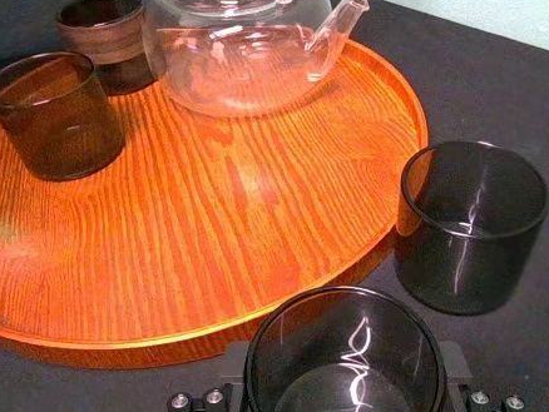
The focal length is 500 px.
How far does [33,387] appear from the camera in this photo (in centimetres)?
23.9

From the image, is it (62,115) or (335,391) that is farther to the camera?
(62,115)

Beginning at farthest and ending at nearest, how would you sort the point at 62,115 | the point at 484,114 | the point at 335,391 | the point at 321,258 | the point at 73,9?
the point at 73,9
the point at 484,114
the point at 62,115
the point at 321,258
the point at 335,391

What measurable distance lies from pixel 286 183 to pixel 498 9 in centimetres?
29.5

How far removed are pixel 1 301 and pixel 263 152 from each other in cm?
17.5

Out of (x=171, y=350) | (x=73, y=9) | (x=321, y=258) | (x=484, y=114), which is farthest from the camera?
(x=73, y=9)

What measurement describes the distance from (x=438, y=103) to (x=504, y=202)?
149 millimetres

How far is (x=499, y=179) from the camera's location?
0.246 metres

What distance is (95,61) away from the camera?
0.389 meters

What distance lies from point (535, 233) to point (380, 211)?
9.9cm

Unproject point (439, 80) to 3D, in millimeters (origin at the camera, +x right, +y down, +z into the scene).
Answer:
(136, -104, 396)

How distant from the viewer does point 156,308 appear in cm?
25.9

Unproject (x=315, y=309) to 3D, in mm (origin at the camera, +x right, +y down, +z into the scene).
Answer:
(16, 40, 191)

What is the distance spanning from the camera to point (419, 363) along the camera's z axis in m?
0.176

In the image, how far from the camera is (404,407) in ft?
0.611

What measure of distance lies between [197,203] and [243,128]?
3.12 inches

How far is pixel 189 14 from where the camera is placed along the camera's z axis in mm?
338

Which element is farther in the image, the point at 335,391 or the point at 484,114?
the point at 484,114

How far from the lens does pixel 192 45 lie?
340mm

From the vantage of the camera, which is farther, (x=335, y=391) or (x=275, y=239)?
(x=275, y=239)

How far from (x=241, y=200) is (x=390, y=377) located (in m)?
0.152

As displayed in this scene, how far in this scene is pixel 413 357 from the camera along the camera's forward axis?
7.06 inches

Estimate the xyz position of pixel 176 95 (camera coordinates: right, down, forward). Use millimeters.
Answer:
(-71, -80, 368)
